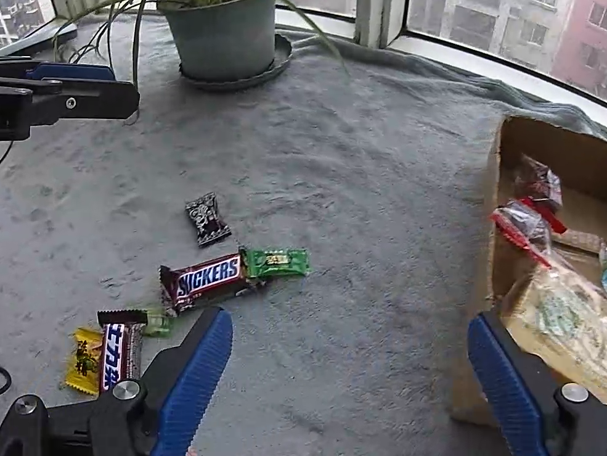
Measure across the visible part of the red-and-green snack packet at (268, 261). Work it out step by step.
Actual size ≈ 4.7 cm
Edges: (246, 263), (308, 260)
Apparent size = sqrt((308 - 246)^2 + (263 - 260)^2) = 62 px
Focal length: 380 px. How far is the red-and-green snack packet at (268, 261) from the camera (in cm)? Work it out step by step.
Distance from the camera = focal length * actual size / apparent size = 380 * 4.7 / 62 = 28.8 cm
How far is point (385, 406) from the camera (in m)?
0.223
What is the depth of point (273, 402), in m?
0.222
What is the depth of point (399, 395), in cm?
22.8
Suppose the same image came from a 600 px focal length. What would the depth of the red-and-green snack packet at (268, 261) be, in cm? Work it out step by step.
Distance from the camera = focal length * actual size / apparent size = 600 * 4.7 / 62 = 45.5 cm
